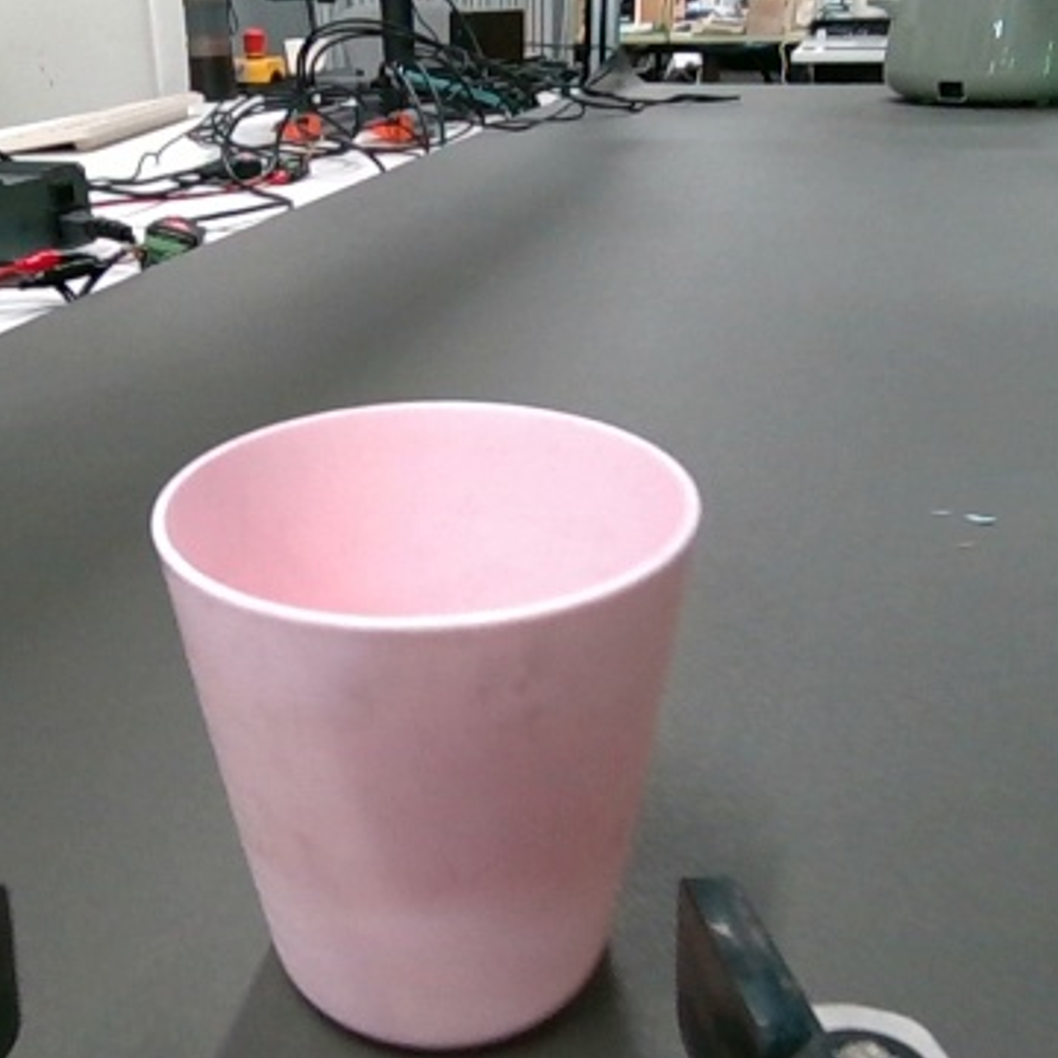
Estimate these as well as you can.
Find the true width of the pink cup seen at x=430, y=706. [cm] Leave out the unit.
=> 6.6
How long is the pink cup seen at x=430, y=706 please, in cm? Leave out the unit.
=> 10.1
Pick the nearer of the pink cup seen at x=430, y=706 and the pale green pot seen at x=1000, y=24.
=> pink cup
